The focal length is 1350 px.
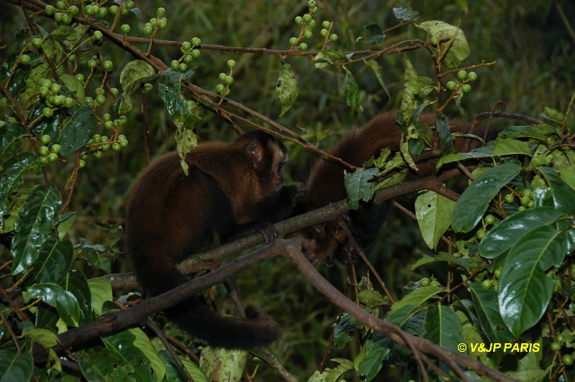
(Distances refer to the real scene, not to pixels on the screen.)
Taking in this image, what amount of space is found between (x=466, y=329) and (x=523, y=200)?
0.59m

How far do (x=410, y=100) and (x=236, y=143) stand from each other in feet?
9.46

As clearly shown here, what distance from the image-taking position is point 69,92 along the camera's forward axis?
4383 millimetres

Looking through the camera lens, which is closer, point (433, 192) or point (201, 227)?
point (433, 192)

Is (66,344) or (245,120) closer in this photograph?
(66,344)

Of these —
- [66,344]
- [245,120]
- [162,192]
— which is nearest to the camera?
[66,344]

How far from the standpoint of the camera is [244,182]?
6.89 meters

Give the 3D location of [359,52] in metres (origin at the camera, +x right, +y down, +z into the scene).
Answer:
(0.22, -0.43, 4.16)

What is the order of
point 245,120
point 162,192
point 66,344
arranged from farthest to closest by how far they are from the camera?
point 162,192 → point 245,120 → point 66,344

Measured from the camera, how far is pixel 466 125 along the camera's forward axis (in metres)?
6.46

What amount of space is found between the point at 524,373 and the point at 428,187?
3.39 ft

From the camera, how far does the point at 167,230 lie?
573 cm

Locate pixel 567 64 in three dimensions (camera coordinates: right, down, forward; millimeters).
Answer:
(2267, -1027, 10914)

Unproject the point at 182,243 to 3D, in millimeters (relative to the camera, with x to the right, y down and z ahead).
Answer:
(-448, 223, 5777)

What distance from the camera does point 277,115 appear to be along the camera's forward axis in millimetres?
11078

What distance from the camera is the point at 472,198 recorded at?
3.82 meters

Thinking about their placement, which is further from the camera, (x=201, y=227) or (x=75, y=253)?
(x=201, y=227)

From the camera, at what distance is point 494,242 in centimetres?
353

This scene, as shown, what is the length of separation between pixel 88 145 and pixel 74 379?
0.88m

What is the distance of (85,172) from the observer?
36.1 ft

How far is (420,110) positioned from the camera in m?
4.30

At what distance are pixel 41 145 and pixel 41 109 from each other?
0.28 metres

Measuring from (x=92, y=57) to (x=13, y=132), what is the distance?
33.4 inches
